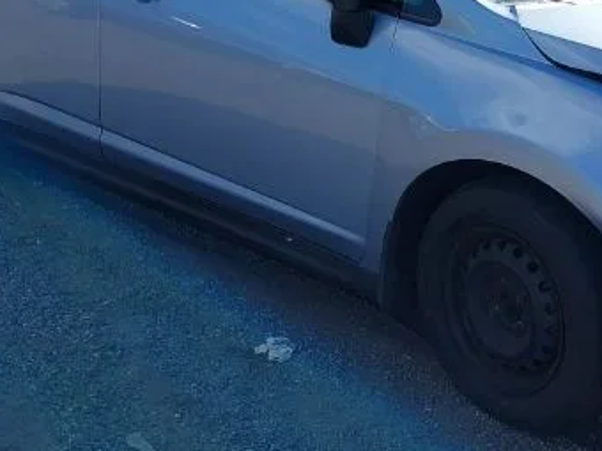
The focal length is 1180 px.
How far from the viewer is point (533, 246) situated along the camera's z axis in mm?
3220

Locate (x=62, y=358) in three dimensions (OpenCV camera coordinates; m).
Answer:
(-0.75, 0.42, 3.94)

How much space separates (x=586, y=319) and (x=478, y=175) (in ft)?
1.70

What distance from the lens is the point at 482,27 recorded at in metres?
3.32

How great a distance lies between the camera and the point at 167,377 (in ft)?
12.6

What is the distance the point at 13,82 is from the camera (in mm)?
4775

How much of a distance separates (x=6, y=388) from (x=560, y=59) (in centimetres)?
195

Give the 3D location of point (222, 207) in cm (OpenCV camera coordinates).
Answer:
(-27, -6, 411)

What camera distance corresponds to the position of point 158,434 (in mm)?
3553

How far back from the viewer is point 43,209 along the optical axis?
501 cm

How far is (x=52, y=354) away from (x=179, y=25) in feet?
3.78

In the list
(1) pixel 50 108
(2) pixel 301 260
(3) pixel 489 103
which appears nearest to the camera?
(3) pixel 489 103

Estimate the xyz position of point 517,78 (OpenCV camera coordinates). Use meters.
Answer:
(0.60, -0.40, 3.21)

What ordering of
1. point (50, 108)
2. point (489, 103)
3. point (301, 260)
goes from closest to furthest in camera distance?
1. point (489, 103)
2. point (301, 260)
3. point (50, 108)

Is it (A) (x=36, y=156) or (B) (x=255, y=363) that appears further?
(A) (x=36, y=156)

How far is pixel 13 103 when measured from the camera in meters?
4.82

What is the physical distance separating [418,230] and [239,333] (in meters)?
0.81

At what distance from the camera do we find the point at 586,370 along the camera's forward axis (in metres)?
3.21

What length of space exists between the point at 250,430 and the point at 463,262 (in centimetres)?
79

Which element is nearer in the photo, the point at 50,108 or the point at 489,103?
the point at 489,103

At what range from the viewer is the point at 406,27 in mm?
3471

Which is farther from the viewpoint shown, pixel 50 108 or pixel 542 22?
pixel 50 108

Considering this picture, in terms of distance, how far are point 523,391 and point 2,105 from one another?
2.54 m
